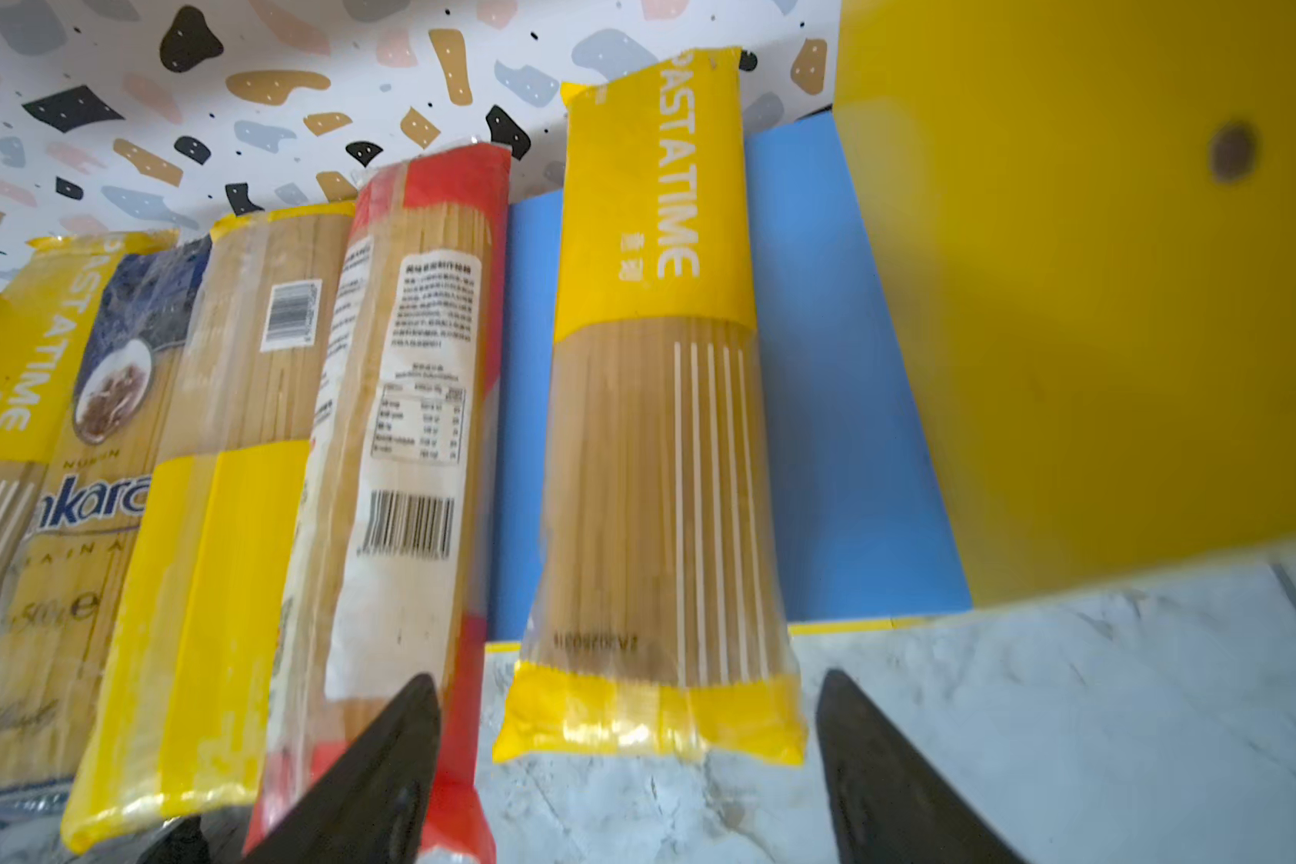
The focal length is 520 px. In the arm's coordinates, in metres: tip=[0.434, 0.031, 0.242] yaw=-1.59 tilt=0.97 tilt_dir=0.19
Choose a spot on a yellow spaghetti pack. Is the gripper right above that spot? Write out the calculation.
Yellow spaghetti pack: pixel (657, 657)
Where the gripper would land: (680, 696)
Offset right in the image ~ -0.005 m
Offset up in the image ~ 0.009 m
Image right, in the arm's axes = (cos(yaw), sin(yaw)) = (cos(-1.59), sin(-1.59)) = (-0.019, -1.000)
Image up, in the arm's axes = (-sin(yaw), cos(yaw)) = (1.000, -0.019)
Move = offset right * image right + offset up * image up = -0.005 * (-0.019, -1.000) + 0.009 * (1.000, -0.019) = (0.009, 0.005) m
New position = tip + move = (0.434, 0.031) + (0.009, 0.005) = (0.443, 0.036) m
Distance to move = sqrt(0.009**2 + 0.005**2) = 0.010 m
Lined up (within 0.02 m)? 0.010 < 0.02, so yes
